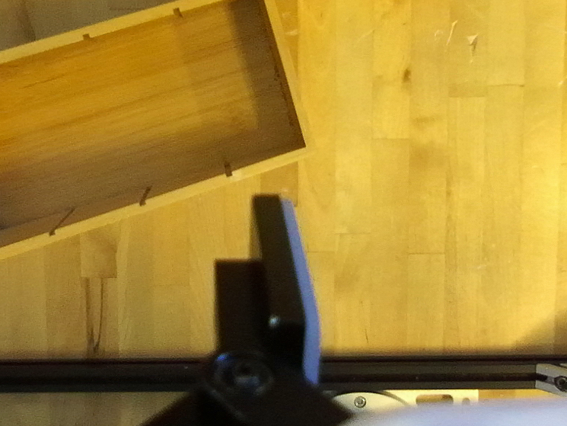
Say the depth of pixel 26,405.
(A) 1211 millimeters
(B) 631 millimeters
B
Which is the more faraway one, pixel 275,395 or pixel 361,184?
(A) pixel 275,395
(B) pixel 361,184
B
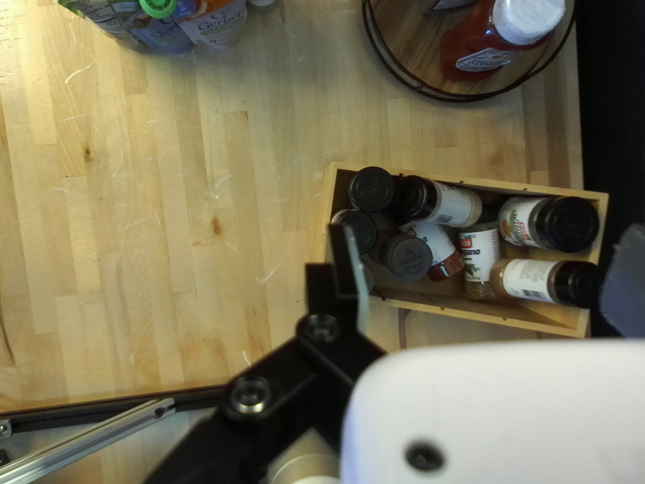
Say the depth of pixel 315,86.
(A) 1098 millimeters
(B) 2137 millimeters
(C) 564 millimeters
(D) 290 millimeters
C
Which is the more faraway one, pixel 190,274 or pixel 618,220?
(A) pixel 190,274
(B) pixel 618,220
B
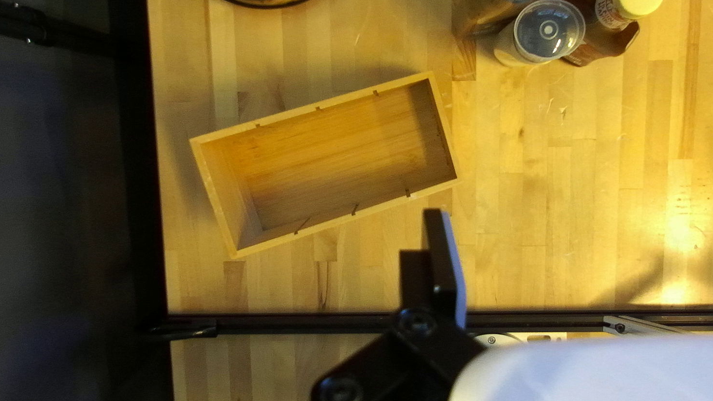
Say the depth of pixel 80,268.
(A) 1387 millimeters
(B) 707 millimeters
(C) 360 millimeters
B
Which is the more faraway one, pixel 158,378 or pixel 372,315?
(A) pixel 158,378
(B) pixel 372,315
A
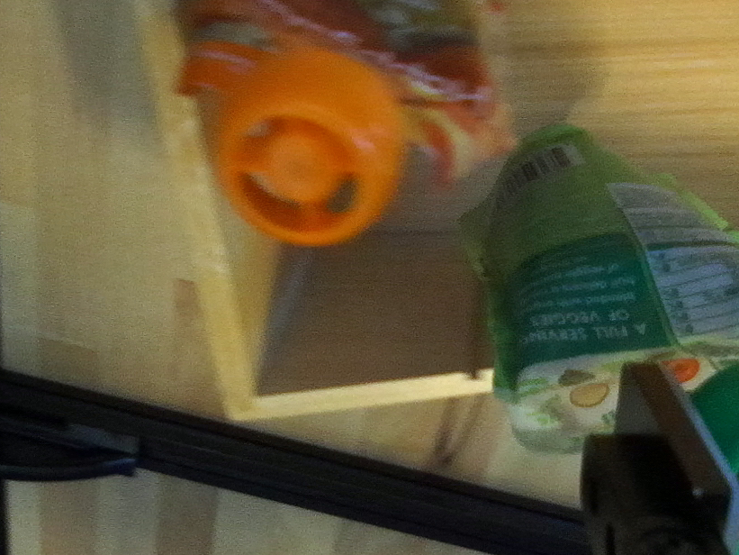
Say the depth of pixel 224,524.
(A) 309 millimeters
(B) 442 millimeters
B
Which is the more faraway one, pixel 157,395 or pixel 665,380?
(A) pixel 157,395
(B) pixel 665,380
A
